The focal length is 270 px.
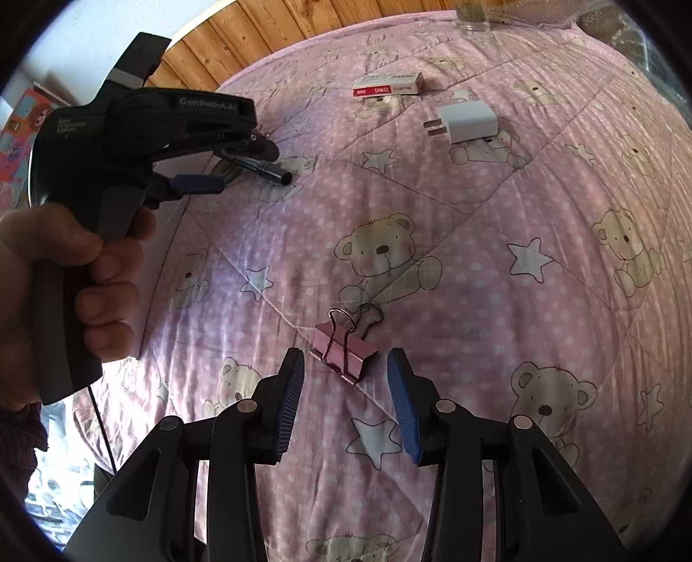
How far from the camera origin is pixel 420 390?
8.9 centimetres

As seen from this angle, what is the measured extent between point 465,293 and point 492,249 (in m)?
0.031

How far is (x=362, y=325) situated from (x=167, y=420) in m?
0.106

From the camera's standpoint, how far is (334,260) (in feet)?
0.545

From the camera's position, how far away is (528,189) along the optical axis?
0.134 m

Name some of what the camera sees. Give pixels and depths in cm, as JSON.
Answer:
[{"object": "pink binder clip", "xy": [344, 350], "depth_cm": 13.2}]

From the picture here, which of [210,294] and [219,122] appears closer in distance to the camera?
[219,122]

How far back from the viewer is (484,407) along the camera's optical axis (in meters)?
0.104

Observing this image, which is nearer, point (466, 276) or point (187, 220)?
point (466, 276)

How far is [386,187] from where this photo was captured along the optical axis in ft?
0.569

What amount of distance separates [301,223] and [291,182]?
0.052 meters

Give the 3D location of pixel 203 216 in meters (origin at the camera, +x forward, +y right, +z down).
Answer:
(0.249, -0.148, -0.074)

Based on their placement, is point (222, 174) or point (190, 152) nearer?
point (190, 152)

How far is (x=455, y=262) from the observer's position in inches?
5.38

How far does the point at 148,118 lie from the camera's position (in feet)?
0.252

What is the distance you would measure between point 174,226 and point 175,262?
5.5 cm

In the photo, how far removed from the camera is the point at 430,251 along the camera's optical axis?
145 millimetres

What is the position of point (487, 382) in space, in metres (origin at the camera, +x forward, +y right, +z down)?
(0.108, 0.069, 0.046)
